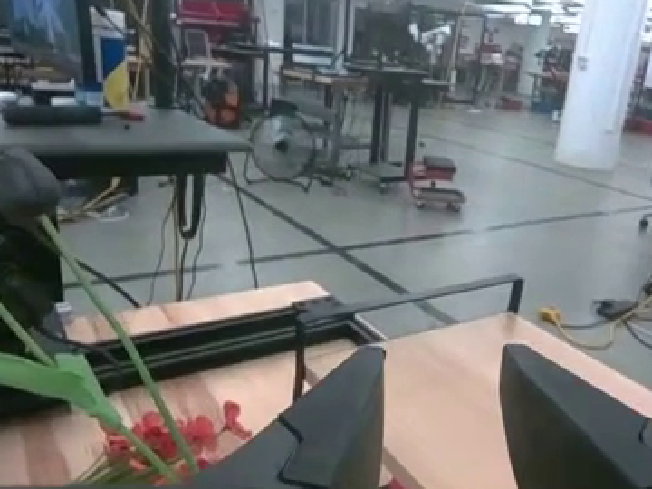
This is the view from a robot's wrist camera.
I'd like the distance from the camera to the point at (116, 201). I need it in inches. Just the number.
153
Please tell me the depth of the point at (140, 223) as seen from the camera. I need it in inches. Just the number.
140
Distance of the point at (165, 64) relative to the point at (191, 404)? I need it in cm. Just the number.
110
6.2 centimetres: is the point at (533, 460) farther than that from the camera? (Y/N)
Y
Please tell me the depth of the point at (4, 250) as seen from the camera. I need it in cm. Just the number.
52
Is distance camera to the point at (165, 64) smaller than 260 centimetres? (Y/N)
Y
